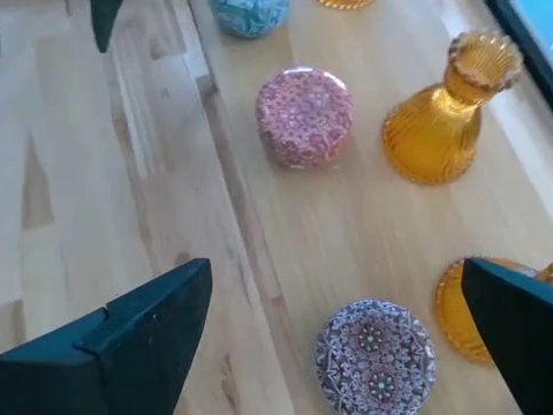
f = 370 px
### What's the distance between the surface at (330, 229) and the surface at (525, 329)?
17.6 cm or so.

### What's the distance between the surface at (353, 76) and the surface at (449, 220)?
13.3 cm or so.

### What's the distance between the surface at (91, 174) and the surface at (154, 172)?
6.9 cm or so.

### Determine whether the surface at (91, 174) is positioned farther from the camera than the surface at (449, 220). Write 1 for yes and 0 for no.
1

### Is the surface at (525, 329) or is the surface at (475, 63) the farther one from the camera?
It would be the surface at (475, 63).

